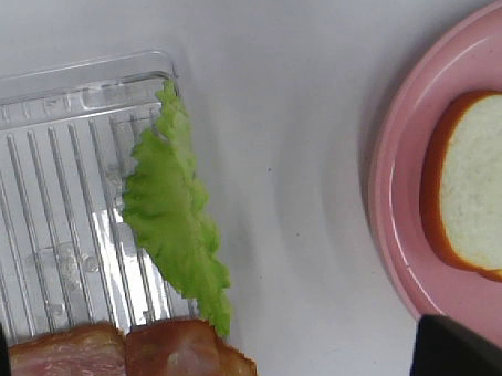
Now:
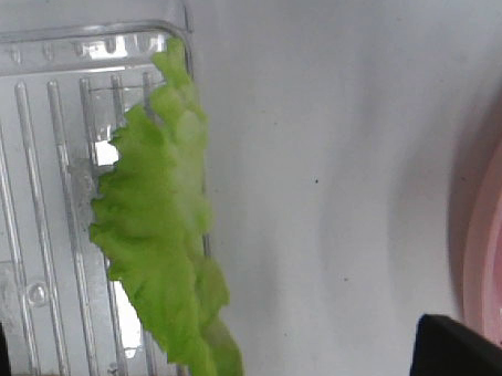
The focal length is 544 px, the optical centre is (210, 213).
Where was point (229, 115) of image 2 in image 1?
[208, 131]
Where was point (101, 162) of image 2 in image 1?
[127, 170]
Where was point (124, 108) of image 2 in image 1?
[139, 133]
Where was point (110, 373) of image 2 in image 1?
[142, 314]
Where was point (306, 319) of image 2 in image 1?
[274, 264]
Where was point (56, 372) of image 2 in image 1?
[106, 317]
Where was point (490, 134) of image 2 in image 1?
[380, 128]
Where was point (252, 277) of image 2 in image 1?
[234, 238]
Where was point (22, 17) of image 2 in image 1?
[70, 81]
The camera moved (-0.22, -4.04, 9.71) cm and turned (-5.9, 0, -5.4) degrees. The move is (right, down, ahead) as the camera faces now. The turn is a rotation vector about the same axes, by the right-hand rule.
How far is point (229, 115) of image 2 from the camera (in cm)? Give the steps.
Match in image 1: (208, 131)
Lens distortion: small
Without the rotation = (208, 131) rotated by (5.9, 0, 5.4) degrees = (219, 73)
Parallax in y = 73 - 115 = -42 px
Pixels from centre = 73 - 213 = -140 px
Depth = (focal length * move down - pixels from centre * move ahead) / parallax = (544 * (-4.04) - (-140) * 9.71) / (-42) = (-2197.76 - (-1359.4)) / (-42) = -838.36 / (-42) = 20.0 cm
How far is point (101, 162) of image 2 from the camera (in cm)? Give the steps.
Match in image 1: (127, 170)
Lens distortion: small
Without the rotation = (127, 170) rotated by (5.9, 0, 5.4) degrees = (133, 105)
Parallax in y = 105 - 162 = -57 px
Pixels from centre = 105 - 213 = -108 px
Depth = (focal length * move down - pixels from centre * move ahead) / parallax = (544 * (-4.04) - (-108) * 9.71) / (-57) = (-2197.76 - (-1048.68)) / (-57) = -1149.08 / (-57) = 20.2 cm
